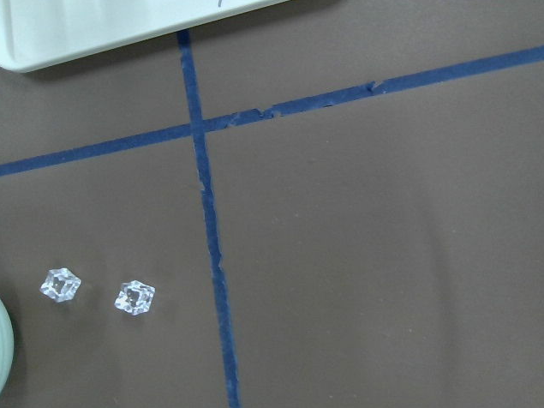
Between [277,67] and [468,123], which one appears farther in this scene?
[277,67]

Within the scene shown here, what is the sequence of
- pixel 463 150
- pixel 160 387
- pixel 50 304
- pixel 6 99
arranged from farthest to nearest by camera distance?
pixel 6 99 → pixel 50 304 → pixel 160 387 → pixel 463 150

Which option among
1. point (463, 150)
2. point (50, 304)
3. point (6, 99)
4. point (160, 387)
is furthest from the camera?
point (6, 99)

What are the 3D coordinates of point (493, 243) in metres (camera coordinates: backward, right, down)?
(-0.255, 0.143, 0.025)

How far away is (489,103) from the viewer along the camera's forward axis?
262 millimetres

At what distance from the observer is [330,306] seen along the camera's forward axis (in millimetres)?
271

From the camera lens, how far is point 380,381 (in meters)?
0.261

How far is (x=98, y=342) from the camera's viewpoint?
11.76 inches

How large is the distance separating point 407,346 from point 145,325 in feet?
0.608

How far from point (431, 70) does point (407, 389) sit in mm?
213

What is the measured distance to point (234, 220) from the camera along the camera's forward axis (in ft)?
0.943

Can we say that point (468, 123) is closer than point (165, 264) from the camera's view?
Yes

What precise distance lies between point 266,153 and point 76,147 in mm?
154

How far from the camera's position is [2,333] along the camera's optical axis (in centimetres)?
27.8

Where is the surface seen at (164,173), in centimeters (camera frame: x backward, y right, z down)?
(-30.0, -8.1, -2.3)

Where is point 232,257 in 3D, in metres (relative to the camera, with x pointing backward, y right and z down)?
(-0.285, -0.028, 0.039)

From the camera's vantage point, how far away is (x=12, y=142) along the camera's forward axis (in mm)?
328

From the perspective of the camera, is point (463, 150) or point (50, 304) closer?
point (463, 150)

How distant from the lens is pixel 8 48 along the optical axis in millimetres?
328

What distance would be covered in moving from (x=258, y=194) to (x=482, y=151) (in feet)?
0.504

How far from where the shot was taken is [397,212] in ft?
0.878

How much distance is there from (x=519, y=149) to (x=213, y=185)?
0.208 m

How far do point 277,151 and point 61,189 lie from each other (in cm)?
17.7
